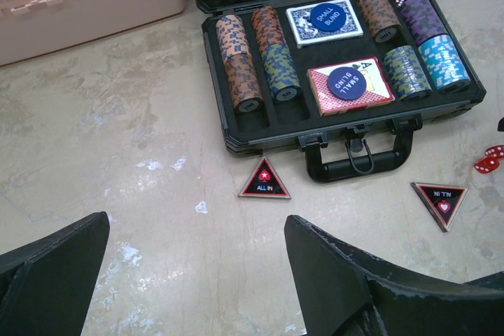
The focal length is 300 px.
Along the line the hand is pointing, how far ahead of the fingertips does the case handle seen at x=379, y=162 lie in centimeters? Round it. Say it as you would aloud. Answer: eighteen centimetres
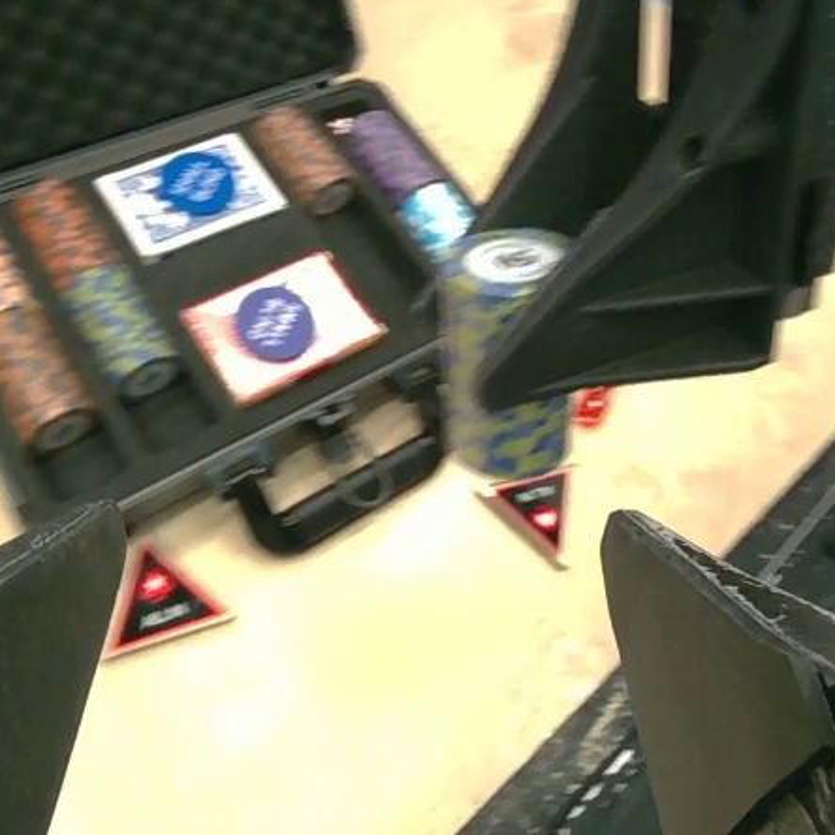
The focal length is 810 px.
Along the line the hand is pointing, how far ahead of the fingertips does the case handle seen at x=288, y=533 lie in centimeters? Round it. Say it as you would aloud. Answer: sixteen centimetres
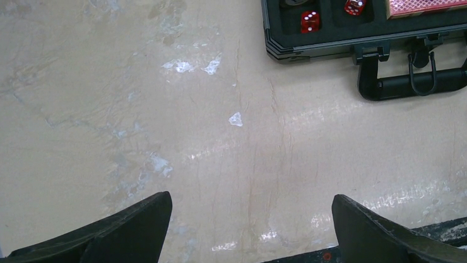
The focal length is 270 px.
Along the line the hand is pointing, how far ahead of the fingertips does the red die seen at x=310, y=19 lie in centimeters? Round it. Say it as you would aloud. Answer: twenty centimetres
